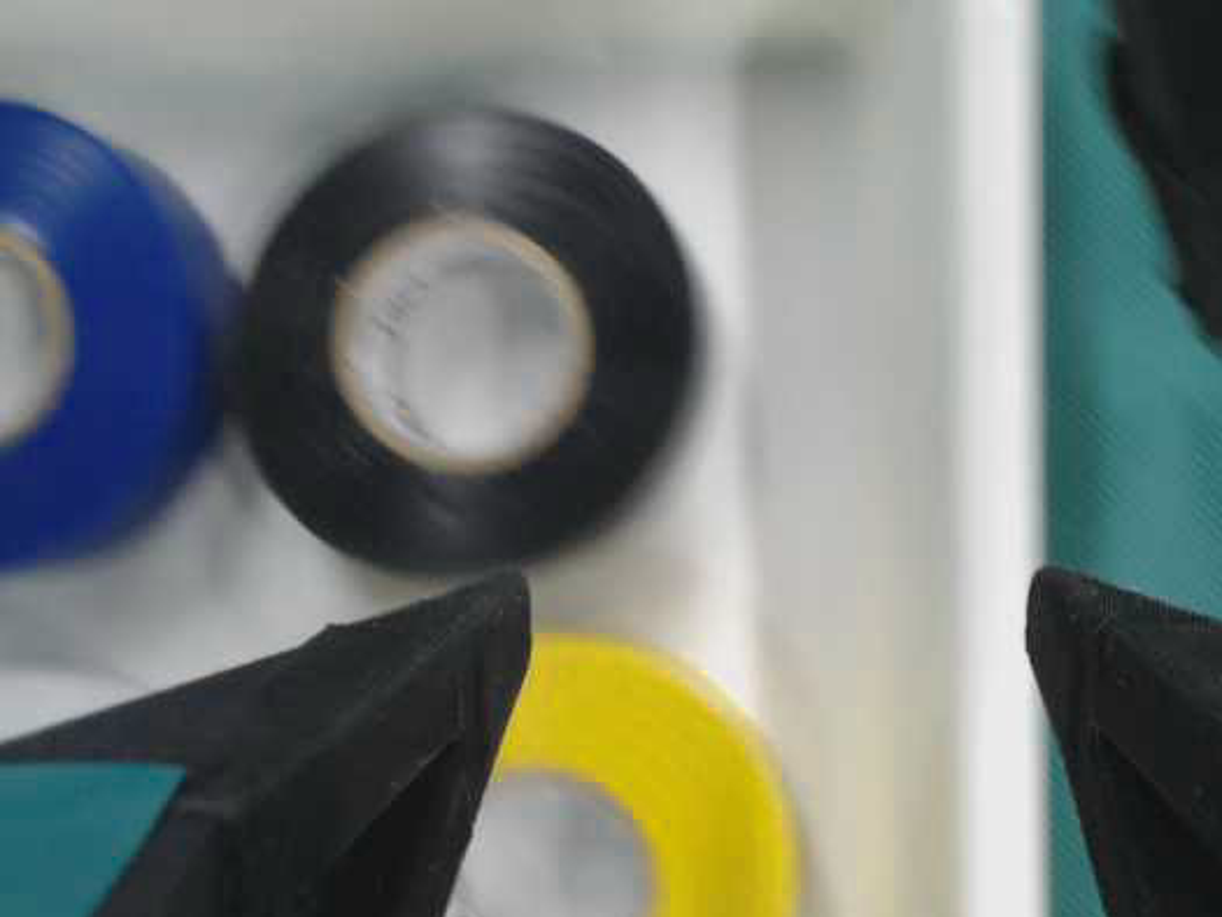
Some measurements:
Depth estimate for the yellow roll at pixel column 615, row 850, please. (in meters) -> 0.229 metres
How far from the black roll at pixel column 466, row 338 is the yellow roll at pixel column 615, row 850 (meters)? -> 0.083 metres
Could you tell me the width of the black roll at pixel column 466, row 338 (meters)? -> 0.063 metres
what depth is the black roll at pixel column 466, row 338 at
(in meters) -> 0.232 metres
